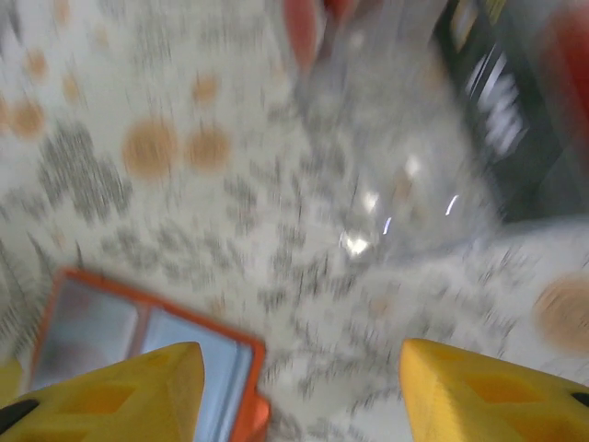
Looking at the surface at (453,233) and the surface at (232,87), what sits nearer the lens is the surface at (453,233).
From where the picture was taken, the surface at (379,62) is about 7.8 inches away.
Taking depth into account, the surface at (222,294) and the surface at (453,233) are 5.4 inches apart.
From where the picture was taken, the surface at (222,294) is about 8.6 inches away.
